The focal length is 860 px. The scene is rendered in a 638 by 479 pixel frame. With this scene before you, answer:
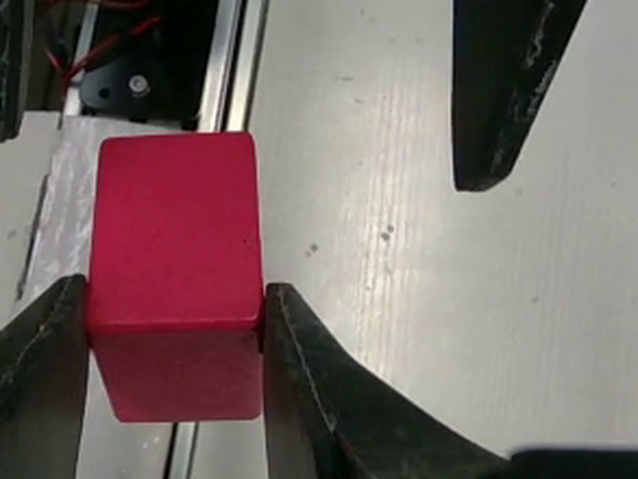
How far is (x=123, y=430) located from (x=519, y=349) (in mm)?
209

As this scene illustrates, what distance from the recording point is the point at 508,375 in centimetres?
46.0

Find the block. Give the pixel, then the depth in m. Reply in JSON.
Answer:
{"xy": [177, 266], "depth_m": 0.144}

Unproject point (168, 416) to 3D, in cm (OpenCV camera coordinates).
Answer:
(-2.9, 3.4, 16.3)

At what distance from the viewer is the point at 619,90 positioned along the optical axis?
0.504 meters

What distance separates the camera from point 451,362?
0.459 metres

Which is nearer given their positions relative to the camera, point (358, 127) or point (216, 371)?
point (216, 371)

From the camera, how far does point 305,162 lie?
480 millimetres

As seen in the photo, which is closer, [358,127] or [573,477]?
[573,477]

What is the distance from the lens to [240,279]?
0.473ft

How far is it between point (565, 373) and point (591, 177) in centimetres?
10.9

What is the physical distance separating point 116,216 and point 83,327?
2.4cm

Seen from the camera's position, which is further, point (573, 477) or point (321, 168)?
point (321, 168)

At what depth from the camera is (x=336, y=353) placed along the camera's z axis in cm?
10.8

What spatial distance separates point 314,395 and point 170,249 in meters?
0.059

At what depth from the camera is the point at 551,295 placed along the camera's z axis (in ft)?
1.550

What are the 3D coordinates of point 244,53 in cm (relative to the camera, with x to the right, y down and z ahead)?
(-4.4, -10.8, 49.2)

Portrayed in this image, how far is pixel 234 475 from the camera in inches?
17.23
